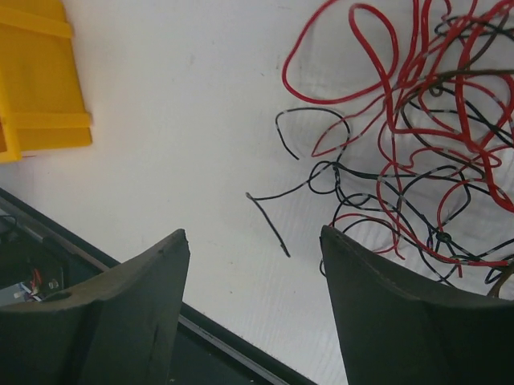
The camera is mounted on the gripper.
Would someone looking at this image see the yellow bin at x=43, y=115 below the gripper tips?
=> no
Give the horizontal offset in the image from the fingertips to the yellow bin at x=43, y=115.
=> 19.7 centimetres left
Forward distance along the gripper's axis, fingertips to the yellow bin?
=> roughly 15.8 centimetres
